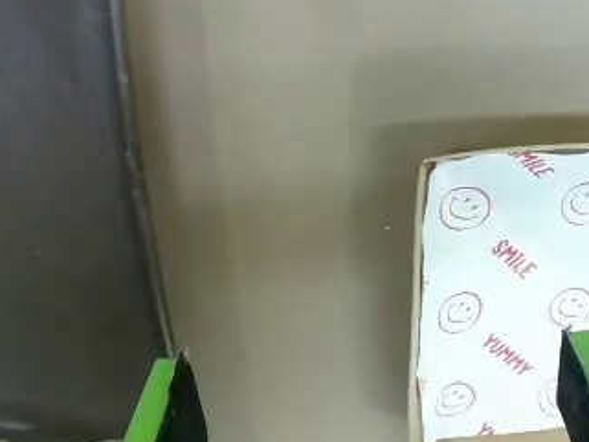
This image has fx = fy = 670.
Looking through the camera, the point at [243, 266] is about 24.8 cm away.
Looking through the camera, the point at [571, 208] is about 22.6 cm away.
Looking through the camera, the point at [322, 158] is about 22.9 cm away.
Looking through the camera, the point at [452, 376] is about 25.9 cm away.
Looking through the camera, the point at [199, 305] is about 25.7 cm away.
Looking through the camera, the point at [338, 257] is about 24.3 cm away.
